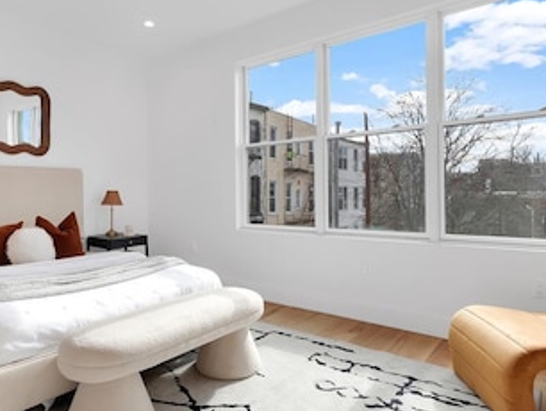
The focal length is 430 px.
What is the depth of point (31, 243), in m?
3.344
